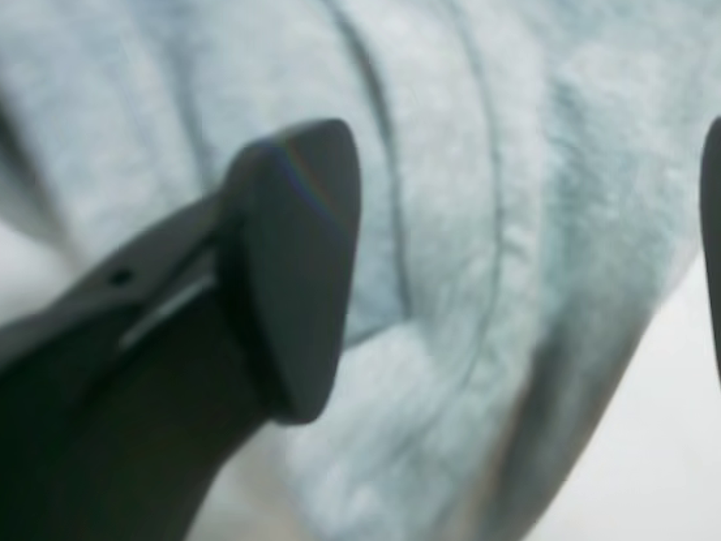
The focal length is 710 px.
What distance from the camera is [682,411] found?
6.91 inches

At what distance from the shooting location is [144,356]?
0.078m

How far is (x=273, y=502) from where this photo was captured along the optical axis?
0.635 ft

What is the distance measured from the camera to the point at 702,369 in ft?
0.572

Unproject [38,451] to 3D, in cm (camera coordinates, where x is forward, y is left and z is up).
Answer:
(7.0, 2.6, -1.5)

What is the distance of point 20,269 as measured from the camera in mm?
206

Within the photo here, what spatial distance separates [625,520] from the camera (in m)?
0.180

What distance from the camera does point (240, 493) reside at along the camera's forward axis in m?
0.195

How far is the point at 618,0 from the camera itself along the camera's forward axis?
168 millimetres

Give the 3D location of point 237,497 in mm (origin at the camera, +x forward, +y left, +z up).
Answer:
(195, 28, -56)

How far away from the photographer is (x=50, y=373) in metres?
0.071
